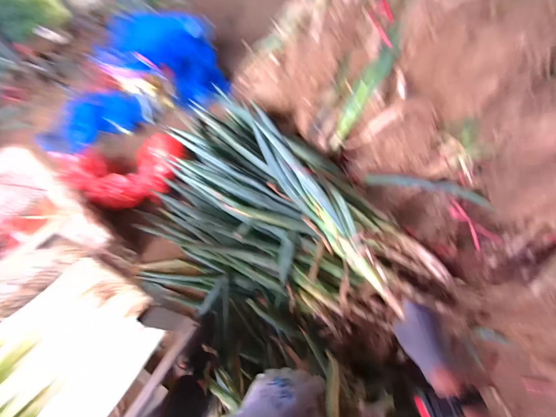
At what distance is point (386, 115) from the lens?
0.679 metres

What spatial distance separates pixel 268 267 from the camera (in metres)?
0.687

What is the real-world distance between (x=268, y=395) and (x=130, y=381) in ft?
1.231

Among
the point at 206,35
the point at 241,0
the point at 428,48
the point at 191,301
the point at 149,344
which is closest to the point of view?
the point at 149,344

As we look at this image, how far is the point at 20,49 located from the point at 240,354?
5.883ft

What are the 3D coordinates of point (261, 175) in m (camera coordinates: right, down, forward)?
(-0.049, -0.096, 0.721)

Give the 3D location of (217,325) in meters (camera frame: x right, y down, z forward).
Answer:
(-0.171, 0.331, 0.697)

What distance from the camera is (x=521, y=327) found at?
0.632 m

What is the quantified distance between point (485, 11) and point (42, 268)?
124.6 cm

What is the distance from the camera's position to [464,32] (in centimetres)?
59.1

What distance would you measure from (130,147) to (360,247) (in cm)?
111.2

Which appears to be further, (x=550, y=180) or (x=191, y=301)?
(x=191, y=301)

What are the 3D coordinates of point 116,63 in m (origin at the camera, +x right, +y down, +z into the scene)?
(-0.631, -0.564, 0.963)

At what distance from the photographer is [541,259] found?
24.82 inches

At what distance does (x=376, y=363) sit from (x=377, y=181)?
1.584ft

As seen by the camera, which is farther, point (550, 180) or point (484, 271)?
point (484, 271)

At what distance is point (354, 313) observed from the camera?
26.74 inches

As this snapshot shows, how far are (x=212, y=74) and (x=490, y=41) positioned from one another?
0.981 metres

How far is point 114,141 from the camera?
3.663 feet

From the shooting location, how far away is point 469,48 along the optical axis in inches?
23.39

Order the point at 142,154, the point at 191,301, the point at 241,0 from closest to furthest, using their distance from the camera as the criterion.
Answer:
1. the point at 191,301
2. the point at 142,154
3. the point at 241,0

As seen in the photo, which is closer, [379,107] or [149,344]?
[149,344]

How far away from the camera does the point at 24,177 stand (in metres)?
0.717
